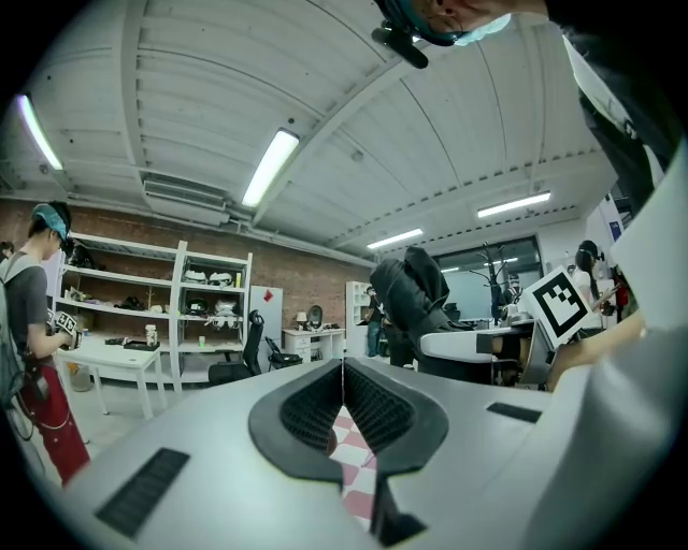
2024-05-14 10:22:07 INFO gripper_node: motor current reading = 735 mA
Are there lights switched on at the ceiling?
Yes, several ceiling lights are switched on.
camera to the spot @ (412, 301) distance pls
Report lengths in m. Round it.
About 0.2 metres.
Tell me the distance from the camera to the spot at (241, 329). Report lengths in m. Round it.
About 2.1 metres.
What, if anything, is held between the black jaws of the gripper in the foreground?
Nothing appears to be held
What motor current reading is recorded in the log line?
735 mA
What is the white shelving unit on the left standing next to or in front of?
In front of a brick wall
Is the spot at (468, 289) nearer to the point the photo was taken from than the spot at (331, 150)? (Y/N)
N.
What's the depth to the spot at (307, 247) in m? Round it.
About 3.4 metres.
